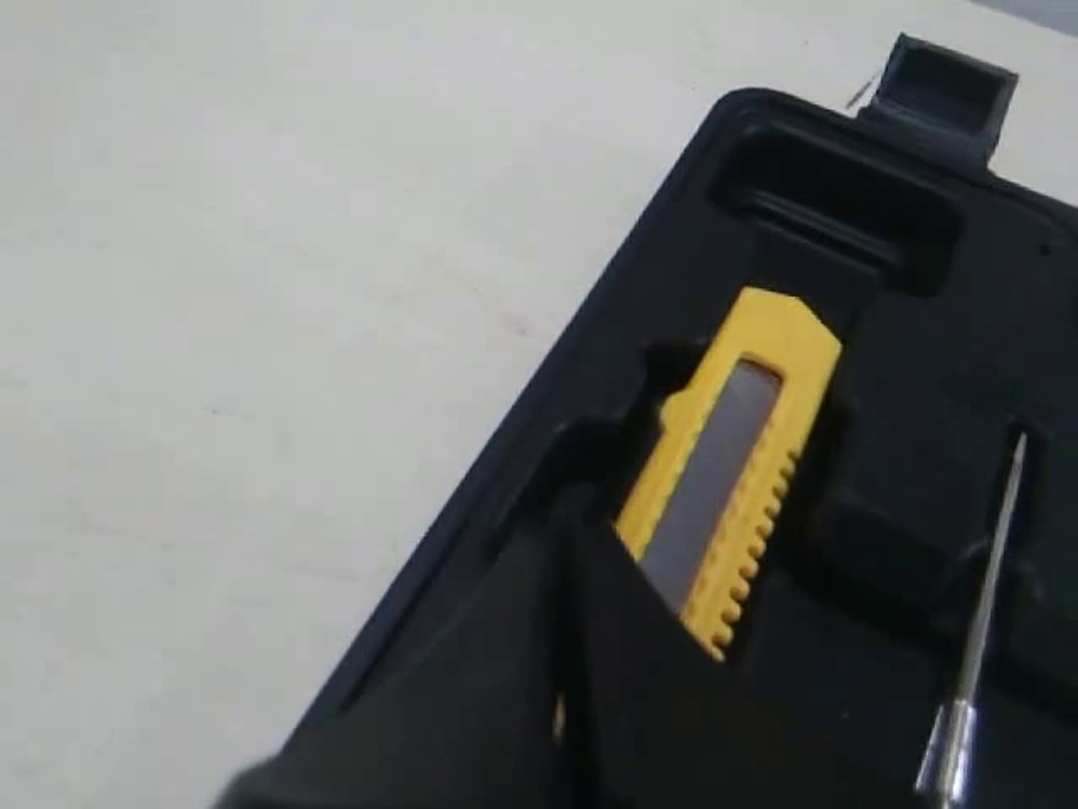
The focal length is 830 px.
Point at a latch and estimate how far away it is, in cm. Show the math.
Location: (952, 83)
Edge pixels: (882, 77), (1001, 125)
Size in pixels = sqrt((1001 - 882)**2 + (125 - 77)**2) = 128 px
Actual size ~ 3.0 cm
Depth = focal length * actual size / size in pixels = 830 * 3.0 / 128 = 19.5 cm
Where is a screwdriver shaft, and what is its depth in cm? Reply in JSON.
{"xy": [977, 624], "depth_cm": 13.3}
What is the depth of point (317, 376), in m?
0.17
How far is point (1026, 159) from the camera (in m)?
0.23
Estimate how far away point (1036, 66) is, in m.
0.26
